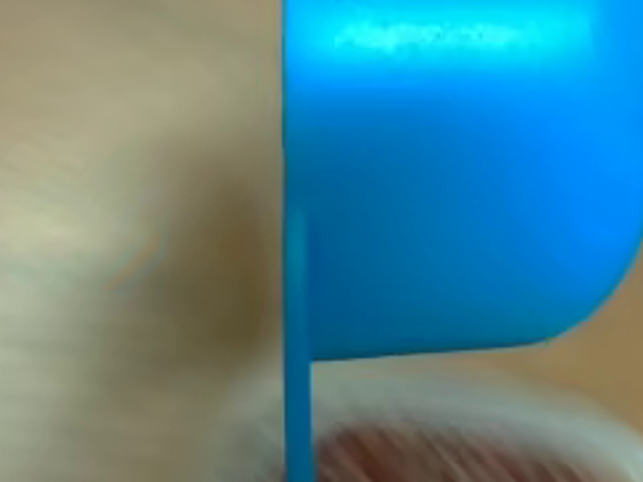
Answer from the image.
1. How much distance lies between the surface at x=330, y=388 and the surface at x=533, y=46, point to point? [mm]
225 mm.
2. What's the z-distance of the surface at x=104, y=451 from the camera? [mm]
303 mm.
3. Distance between the surface at x=596, y=80 and the surface at x=362, y=98 please
[mm]
26 mm.
4. Not the pixel distance, the real one: how far is the surface at x=104, y=451 from the surface at x=19, y=180? [mm]
101 mm.
5. What distance separates the surface at x=227, y=409 from the camera? [mm]
314 mm.
